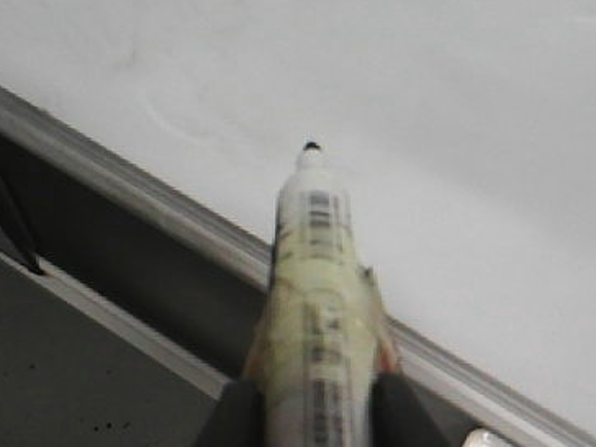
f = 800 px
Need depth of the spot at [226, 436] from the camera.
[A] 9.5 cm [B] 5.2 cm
A
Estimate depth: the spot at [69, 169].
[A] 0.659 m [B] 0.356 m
B
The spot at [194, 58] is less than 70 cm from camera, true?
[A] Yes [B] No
A
